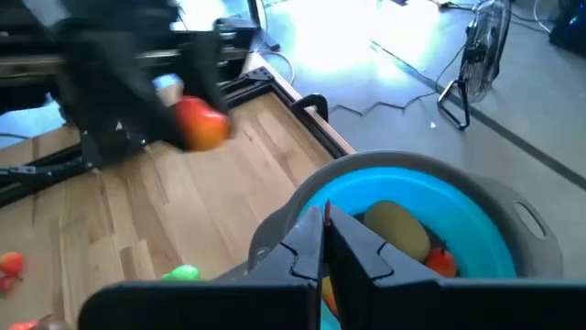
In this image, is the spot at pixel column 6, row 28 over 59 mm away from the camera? Yes
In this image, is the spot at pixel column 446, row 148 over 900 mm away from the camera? Yes
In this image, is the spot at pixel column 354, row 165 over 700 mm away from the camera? No
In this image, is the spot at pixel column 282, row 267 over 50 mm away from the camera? Yes
